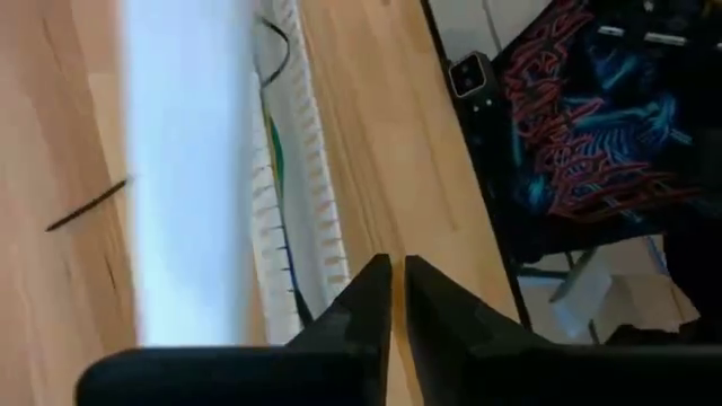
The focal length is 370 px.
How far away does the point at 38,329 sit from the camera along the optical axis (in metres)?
0.205

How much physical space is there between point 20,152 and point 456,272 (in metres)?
0.390

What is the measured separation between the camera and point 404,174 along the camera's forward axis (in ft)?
1.327

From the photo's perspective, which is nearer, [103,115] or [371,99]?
[103,115]

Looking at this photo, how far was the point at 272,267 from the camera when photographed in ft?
0.936

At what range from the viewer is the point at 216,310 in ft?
0.834

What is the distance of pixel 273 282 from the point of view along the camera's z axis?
11.28 inches

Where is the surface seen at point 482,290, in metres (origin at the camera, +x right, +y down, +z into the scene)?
(0.143, 0.103, 0.443)

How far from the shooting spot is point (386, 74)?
422 millimetres

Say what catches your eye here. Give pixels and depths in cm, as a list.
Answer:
- thin straight black ziptie [86,205]: 22.9 cm

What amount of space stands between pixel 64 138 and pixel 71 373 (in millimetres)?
143

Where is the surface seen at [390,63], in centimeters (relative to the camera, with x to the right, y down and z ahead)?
(3.1, -16.9, 43.1)

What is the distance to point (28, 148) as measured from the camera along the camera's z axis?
0.716ft

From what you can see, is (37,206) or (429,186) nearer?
(37,206)

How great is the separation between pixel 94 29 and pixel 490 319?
316 mm

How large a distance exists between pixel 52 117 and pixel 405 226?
30.0 centimetres

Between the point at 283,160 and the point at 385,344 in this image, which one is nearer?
the point at 385,344

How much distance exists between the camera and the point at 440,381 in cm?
6.9
